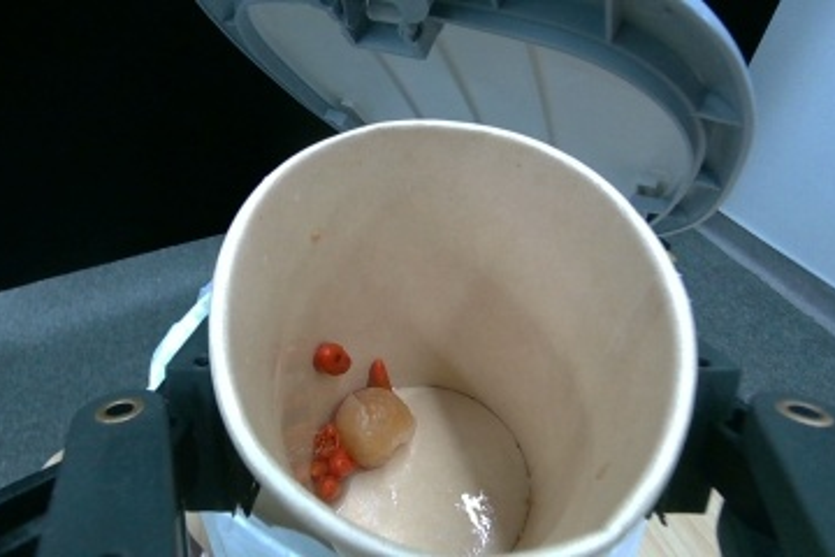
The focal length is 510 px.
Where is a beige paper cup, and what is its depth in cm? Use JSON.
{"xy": [434, 247], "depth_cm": 12.4}
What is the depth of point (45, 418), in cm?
119.7
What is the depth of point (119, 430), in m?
0.062
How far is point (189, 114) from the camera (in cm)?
113.3
